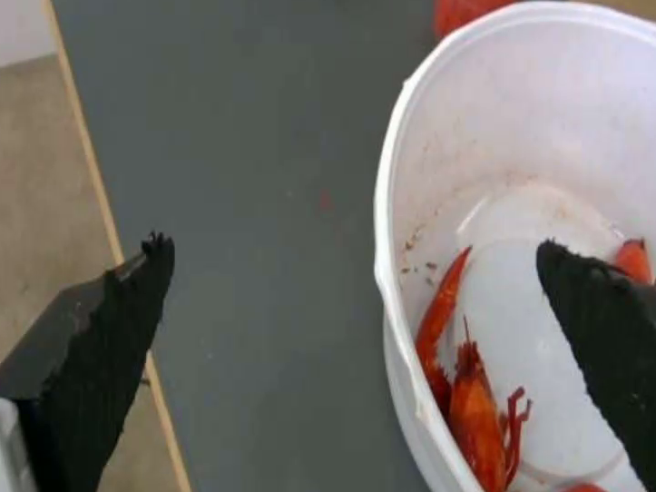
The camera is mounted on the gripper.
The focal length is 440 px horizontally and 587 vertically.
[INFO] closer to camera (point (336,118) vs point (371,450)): point (371,450)
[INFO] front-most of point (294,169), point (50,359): point (50,359)
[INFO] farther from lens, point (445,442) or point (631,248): point (631,248)
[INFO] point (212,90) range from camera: 313 millimetres
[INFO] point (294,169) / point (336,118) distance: 45 millimetres
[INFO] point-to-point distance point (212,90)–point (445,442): 245 millimetres
